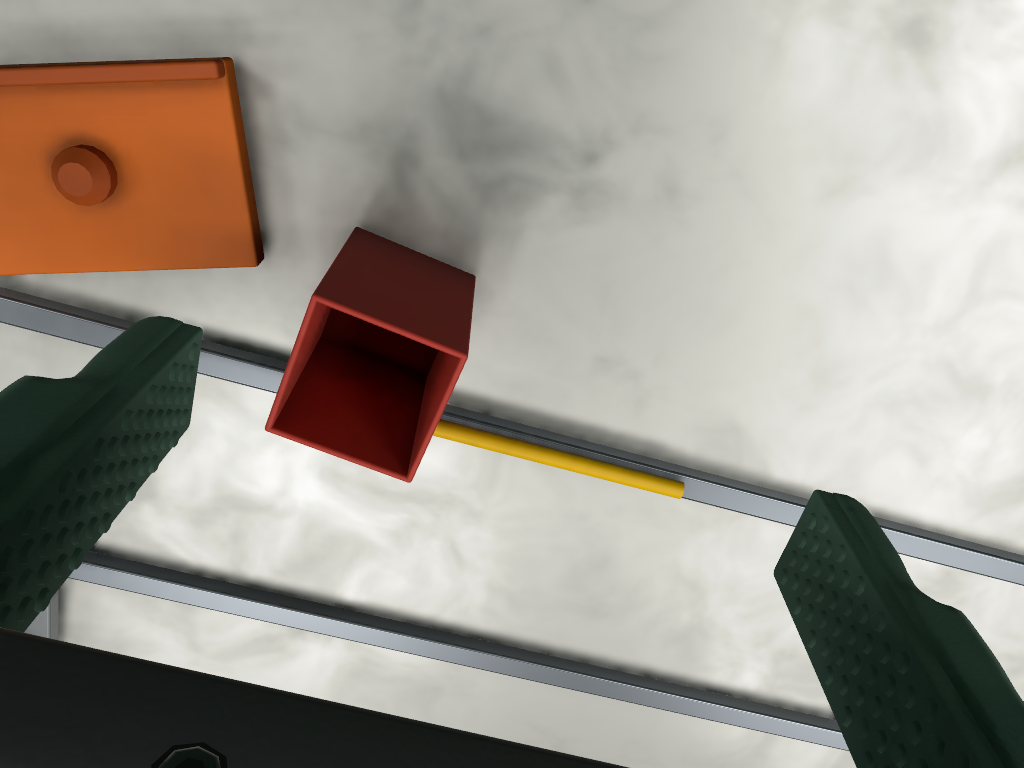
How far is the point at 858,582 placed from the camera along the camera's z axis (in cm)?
13.0

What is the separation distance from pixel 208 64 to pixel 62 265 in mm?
134

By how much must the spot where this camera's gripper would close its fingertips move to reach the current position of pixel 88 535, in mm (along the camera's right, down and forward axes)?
(-55, 7, -39)

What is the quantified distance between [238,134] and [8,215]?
12.4cm

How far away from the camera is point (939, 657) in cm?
11.4

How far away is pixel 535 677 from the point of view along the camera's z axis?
0.552 m

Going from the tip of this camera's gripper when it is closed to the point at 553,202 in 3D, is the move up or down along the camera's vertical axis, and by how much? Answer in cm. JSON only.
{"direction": "up", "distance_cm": 10.6}

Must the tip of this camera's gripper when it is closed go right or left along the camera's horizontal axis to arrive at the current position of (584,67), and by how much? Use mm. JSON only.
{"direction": "right", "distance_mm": 36}

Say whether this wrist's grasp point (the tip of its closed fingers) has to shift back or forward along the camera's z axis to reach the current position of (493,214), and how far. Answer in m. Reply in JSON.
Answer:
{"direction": "forward", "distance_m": 0.283}

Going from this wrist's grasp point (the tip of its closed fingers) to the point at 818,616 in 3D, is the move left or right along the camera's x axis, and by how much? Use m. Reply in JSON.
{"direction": "right", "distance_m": 0.052}

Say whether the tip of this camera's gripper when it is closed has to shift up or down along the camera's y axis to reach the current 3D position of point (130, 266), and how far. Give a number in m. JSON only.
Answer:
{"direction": "up", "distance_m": 0.073}

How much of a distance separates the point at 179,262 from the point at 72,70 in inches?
3.85

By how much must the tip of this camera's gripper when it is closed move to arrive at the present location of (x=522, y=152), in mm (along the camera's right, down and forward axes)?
(6, -129, 270)

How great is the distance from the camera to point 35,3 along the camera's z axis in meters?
0.392

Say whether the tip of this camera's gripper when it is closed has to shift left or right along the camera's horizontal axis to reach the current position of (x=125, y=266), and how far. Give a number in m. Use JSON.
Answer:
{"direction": "left", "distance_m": 0.196}

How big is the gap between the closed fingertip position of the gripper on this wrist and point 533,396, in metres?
0.328

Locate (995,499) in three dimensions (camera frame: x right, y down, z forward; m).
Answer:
(0.293, 0.070, 0.512)

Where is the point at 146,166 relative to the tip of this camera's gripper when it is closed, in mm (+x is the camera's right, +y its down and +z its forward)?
(-176, -119, 257)

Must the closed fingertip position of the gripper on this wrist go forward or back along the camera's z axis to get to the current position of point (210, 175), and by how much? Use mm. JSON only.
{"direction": "forward", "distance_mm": 259}

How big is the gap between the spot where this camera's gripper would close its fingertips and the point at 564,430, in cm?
33.9
